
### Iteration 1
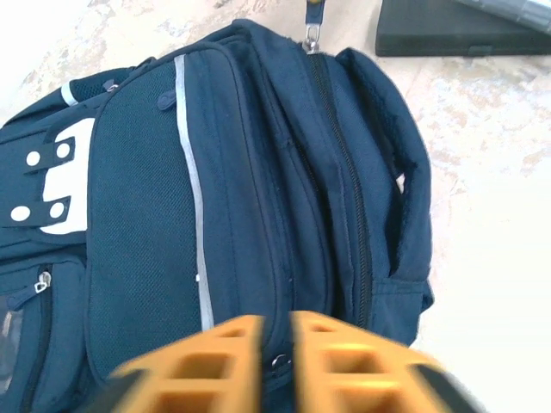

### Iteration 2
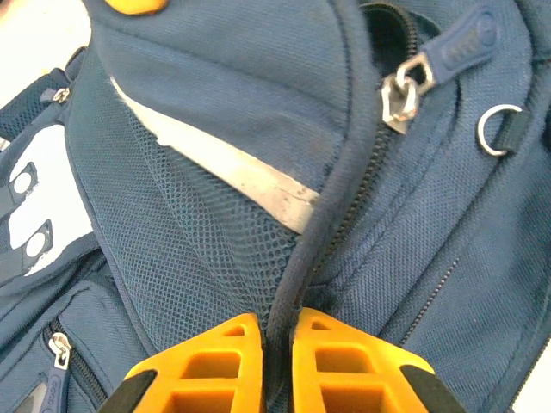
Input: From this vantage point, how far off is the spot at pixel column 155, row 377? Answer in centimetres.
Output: About 6.1 cm.
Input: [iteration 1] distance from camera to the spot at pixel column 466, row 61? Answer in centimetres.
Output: About 33.0 cm.
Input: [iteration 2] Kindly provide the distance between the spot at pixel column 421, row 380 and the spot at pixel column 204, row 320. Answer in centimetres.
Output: About 7.0 cm.
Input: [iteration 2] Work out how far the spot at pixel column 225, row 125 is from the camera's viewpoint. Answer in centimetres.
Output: About 9.5 cm.
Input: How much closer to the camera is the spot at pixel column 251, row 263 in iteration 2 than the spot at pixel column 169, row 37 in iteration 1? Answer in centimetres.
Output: 37.9 cm.
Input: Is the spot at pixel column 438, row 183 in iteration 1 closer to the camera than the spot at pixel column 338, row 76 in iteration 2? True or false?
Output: False.
